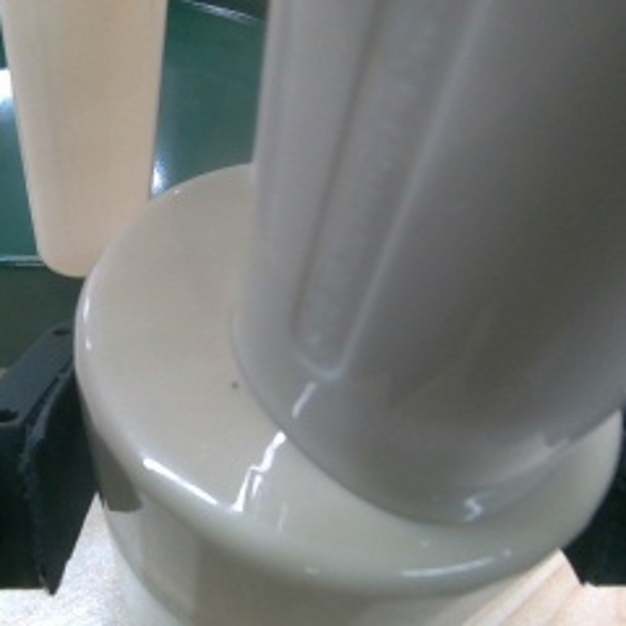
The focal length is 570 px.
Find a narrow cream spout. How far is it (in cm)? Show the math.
Pixel: (82, 199)
Edge pixels: (19, 138), (152, 138)
Span in the image = 152 - 19 = 133 px
True span ≈ 1.9 cm
Distance from the camera = focal length * true span / span in the image = 570 * 1.9 / 133 = 8.1 cm
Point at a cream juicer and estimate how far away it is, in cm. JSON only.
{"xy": [379, 447], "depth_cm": 4.5}
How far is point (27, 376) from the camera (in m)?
0.08
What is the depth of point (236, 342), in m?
0.05
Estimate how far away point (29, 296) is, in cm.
14.8
